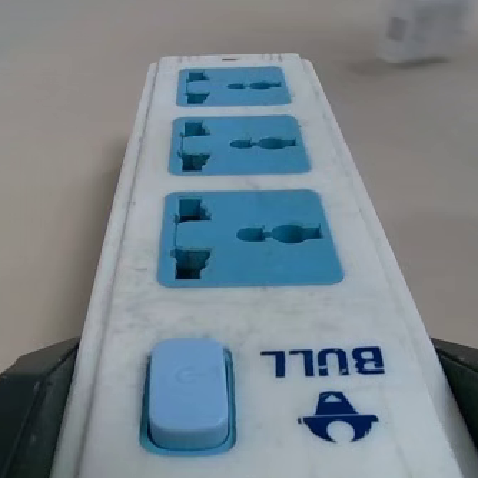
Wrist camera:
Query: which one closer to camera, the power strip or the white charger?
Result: power strip
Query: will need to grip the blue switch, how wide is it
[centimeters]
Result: 1.2
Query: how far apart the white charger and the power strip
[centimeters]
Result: 28.1
